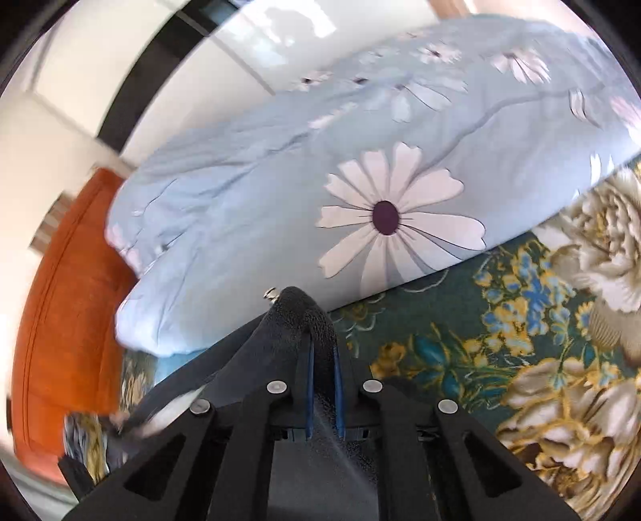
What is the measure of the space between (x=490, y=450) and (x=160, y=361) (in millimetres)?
721

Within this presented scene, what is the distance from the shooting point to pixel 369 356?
23.8 cm

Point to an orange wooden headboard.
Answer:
[64, 301]

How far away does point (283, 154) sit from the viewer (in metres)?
0.440

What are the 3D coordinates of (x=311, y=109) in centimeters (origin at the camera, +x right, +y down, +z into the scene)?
(-2.0, -38.6, 47.7)

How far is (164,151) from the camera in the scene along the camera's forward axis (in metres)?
0.676

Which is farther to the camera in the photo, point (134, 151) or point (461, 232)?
point (134, 151)

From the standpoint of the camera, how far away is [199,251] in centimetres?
49.5

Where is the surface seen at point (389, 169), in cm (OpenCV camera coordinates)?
(8.1, -12.4, 26.1)

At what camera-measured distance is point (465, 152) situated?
0.202 meters

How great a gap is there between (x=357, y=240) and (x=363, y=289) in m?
0.053

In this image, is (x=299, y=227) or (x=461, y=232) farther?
(x=299, y=227)

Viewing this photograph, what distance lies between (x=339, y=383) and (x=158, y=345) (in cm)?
59.0

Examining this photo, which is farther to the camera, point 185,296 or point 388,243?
point 185,296

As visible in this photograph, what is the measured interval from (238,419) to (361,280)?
202mm

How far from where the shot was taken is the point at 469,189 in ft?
0.642

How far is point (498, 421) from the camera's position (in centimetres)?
13.7

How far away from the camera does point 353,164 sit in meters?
0.301

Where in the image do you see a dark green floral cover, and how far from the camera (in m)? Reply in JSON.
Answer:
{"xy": [481, 341], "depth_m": 0.178}

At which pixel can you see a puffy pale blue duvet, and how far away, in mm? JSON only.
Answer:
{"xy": [321, 180], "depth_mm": 333}
